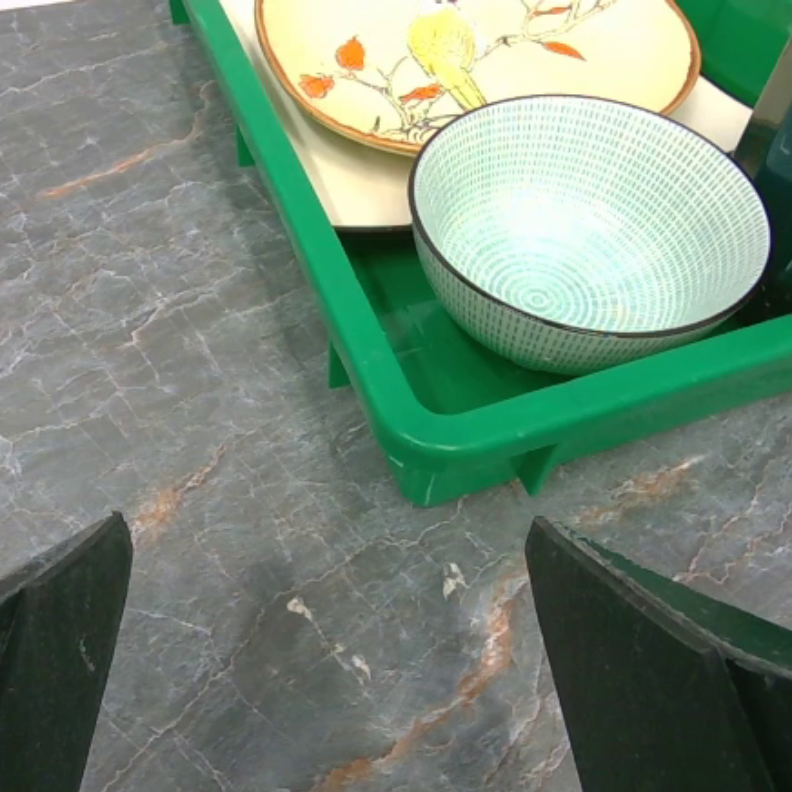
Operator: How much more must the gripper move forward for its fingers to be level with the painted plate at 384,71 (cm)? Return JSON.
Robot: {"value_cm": 25.6}
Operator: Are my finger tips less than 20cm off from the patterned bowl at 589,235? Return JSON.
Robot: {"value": true}
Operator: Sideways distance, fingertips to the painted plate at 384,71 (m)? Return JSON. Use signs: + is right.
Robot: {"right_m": 0.025}
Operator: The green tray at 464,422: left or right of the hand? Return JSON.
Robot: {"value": "right"}
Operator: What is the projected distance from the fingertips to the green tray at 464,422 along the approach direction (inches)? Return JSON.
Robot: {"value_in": 1.4}
